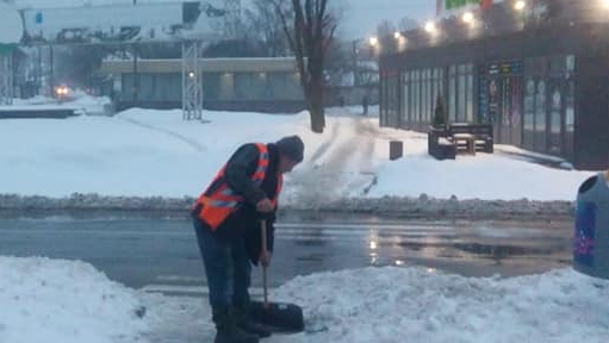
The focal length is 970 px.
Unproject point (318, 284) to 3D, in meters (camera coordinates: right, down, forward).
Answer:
(0.13, 1.07, 9.38)

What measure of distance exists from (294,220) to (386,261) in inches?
194

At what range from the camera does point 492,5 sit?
3120 cm

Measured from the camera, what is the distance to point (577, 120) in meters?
25.8

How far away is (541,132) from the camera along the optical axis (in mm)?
28538

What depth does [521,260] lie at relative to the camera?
13.0 m

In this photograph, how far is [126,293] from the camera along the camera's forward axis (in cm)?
902

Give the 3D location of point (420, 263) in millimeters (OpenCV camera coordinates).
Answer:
(1460, 1172, 12713)

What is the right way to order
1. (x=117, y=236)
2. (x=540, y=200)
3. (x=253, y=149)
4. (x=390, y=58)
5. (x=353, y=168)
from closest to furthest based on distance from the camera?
(x=253, y=149) < (x=117, y=236) < (x=540, y=200) < (x=353, y=168) < (x=390, y=58)

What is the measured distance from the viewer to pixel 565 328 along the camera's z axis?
7.58 metres

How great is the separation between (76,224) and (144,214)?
182 cm

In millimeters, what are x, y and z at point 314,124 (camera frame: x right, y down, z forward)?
(384, -1943, 40379)

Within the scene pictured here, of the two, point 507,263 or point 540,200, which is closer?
point 507,263

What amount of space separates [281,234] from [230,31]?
3194 centimetres

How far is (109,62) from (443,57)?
38515mm

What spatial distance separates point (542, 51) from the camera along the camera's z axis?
2793cm

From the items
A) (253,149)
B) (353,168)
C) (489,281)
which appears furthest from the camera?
(353,168)

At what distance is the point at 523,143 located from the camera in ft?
99.0

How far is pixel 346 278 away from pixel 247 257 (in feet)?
5.18

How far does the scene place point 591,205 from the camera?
25.6ft

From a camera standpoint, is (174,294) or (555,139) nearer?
(174,294)

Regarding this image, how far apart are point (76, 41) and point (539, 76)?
25.4 meters

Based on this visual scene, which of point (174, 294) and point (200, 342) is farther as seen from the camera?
point (174, 294)
